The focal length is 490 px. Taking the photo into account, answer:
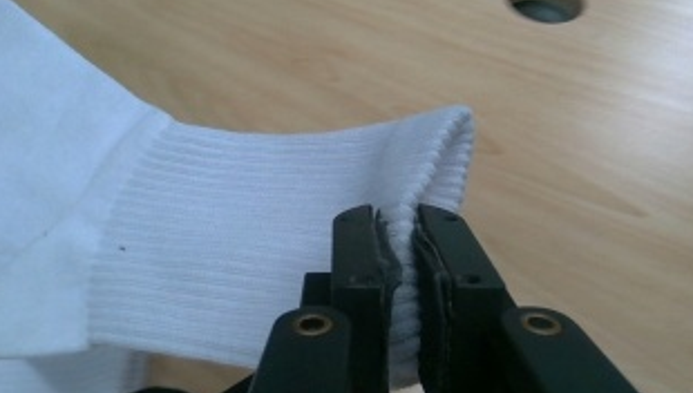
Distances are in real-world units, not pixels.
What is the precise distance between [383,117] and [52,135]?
158 mm

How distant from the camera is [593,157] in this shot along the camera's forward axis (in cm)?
24.3

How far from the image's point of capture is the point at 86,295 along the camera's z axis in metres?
0.120

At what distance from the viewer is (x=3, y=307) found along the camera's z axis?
0.396ft

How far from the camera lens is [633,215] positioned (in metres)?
0.223

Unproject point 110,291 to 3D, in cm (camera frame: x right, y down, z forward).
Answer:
(-5.7, 2.3, 11.8)

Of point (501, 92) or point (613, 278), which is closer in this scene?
point (613, 278)

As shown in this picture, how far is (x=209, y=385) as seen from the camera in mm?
188

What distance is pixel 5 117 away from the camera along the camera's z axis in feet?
0.534

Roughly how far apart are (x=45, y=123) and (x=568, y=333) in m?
0.163

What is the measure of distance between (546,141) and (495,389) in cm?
20.4

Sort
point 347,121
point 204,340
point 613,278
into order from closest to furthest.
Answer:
point 204,340, point 613,278, point 347,121

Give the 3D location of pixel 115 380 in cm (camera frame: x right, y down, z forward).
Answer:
(-8.9, 7.1, 18.4)

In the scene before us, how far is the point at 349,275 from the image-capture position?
0.251 ft

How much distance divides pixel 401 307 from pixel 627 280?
0.162 meters

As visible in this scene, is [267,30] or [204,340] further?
[267,30]

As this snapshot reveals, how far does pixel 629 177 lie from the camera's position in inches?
9.28

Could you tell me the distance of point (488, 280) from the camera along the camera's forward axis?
2.93 inches

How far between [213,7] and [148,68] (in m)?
0.064

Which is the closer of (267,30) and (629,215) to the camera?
(629,215)

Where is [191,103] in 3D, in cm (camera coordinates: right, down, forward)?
(-8.6, -5.2, 27.4)

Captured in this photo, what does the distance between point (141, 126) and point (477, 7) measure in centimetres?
24.0

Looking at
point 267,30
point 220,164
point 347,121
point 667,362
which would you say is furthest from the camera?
point 267,30
